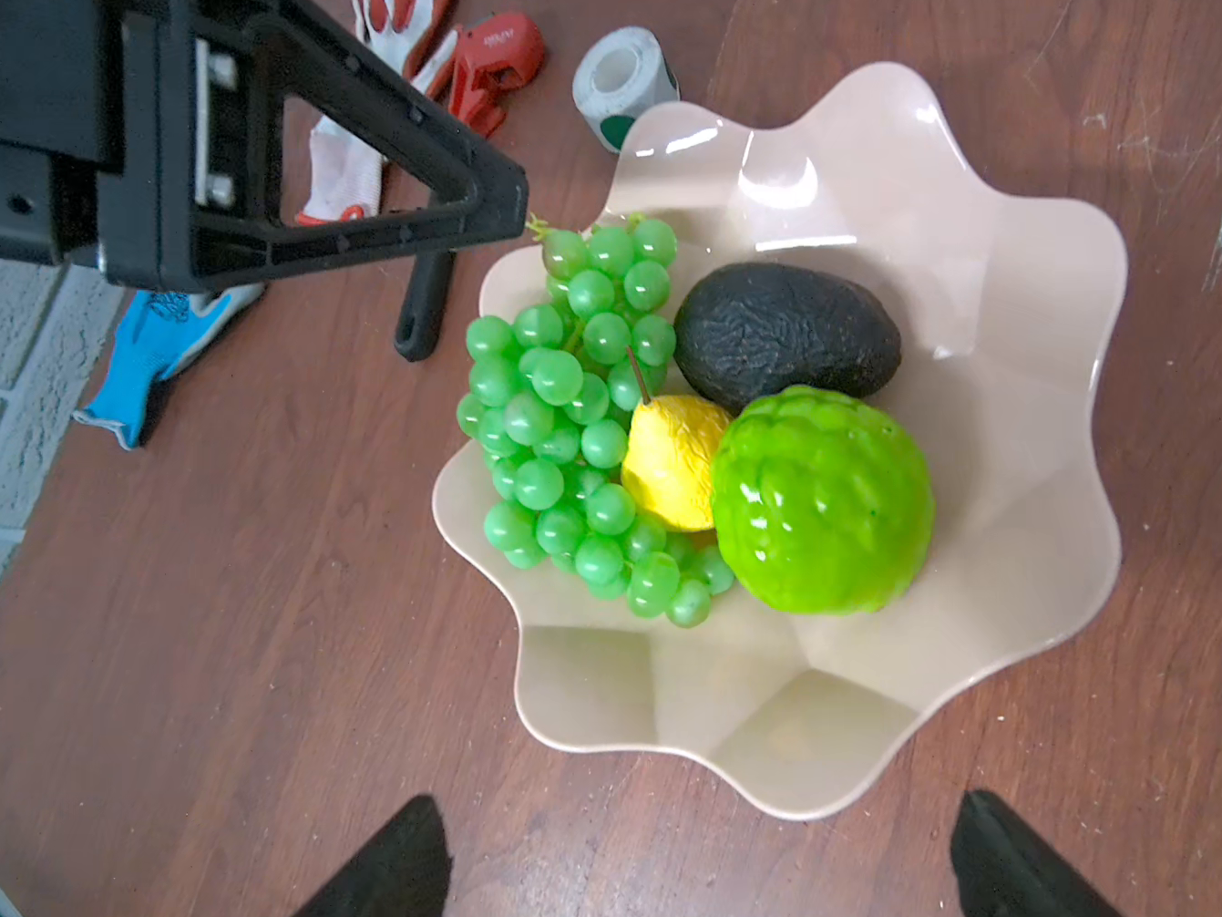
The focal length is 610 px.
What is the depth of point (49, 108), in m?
0.109
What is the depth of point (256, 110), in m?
0.129
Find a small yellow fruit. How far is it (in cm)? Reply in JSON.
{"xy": [676, 425], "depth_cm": 22.9}
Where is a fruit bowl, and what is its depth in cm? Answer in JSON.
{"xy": [792, 702], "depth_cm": 21.1}
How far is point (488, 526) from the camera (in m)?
0.230
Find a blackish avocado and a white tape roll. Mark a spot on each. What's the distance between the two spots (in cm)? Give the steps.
Blackish avocado: pixel (774, 325), depth ≈ 22.5 cm
White tape roll: pixel (621, 83), depth ≈ 33.3 cm
Difference across the image ≈ 16.4 cm
Depth difference = 33.3 - 22.5 = 10.8 cm
Straight-line distance = √(difference across the image² + depth difference²) = √(16.4² + 10.8²) = 19.6 cm
